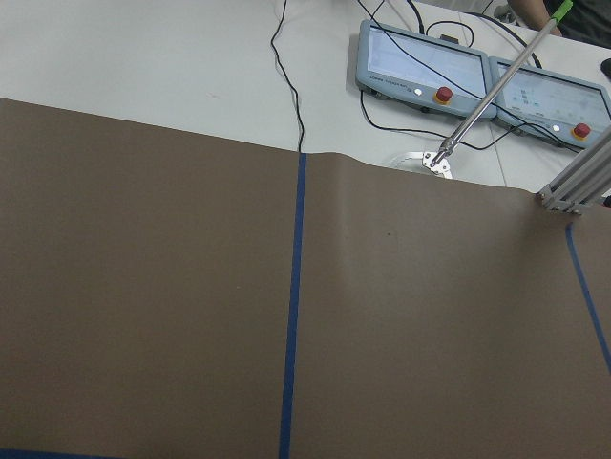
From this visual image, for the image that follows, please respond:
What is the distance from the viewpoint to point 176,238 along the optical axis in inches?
19.96

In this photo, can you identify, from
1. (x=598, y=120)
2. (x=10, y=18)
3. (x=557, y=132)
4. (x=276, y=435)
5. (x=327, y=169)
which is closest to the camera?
(x=276, y=435)

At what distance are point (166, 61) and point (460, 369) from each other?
27.83 inches

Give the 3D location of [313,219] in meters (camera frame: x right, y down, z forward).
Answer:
(0.010, -0.016, 0.561)

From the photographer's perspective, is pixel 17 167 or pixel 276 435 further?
pixel 17 167

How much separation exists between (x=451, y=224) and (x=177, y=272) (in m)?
0.364

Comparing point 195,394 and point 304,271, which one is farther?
point 304,271

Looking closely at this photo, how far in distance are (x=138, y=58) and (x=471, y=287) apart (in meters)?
0.682

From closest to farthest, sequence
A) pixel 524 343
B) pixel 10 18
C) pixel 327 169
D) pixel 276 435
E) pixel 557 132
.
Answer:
pixel 276 435 < pixel 524 343 < pixel 327 169 < pixel 10 18 < pixel 557 132

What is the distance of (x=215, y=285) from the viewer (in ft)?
1.595

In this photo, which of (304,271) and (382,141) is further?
(382,141)

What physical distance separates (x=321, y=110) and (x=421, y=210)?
32.5 centimetres

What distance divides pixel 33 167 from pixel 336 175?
14.56 inches

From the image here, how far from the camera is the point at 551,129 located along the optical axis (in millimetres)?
899

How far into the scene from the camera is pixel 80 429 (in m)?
0.386

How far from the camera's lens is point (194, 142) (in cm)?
58.7

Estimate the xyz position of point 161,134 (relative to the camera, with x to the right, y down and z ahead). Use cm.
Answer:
(-18.9, -12.8, 58.3)

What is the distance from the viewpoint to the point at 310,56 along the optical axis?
911mm

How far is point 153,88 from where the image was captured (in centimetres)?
77.0

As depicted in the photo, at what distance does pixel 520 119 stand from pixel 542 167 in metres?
0.109

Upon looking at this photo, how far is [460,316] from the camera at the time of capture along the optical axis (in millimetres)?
531

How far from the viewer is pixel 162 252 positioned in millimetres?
493

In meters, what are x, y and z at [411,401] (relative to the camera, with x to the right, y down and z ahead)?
(0.110, 0.176, 0.463)
